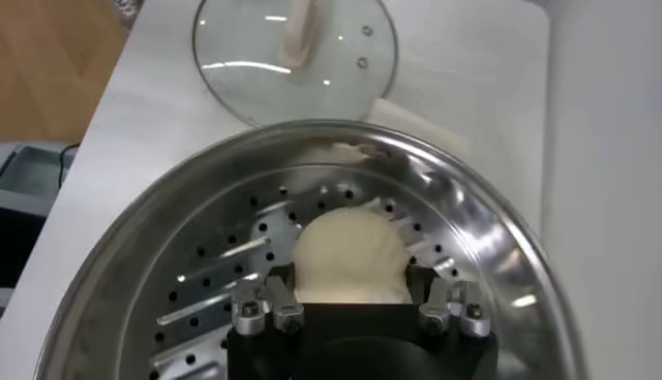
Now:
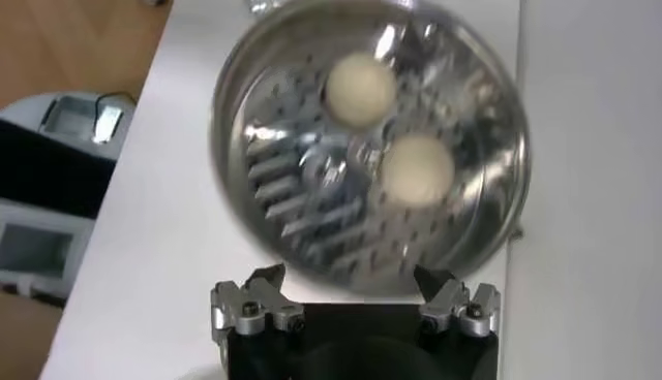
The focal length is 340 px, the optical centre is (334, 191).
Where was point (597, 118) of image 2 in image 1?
[646, 226]
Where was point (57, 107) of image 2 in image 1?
[17, 159]
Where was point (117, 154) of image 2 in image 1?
hidden
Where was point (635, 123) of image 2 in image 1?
out of view
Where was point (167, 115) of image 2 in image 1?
[87, 232]
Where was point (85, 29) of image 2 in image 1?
[65, 66]
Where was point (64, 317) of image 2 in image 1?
out of view
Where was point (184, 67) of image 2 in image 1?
[116, 166]
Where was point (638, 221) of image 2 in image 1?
out of view
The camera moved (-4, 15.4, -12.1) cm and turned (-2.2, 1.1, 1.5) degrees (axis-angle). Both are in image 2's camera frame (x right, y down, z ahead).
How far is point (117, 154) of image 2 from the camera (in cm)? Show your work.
In image 1: hidden, so can't triangulate
Depth by eye ≈ 95.1 cm
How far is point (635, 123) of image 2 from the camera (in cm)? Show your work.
In image 1: out of view, so can't triangulate
Depth by eye ≈ 62.2 cm
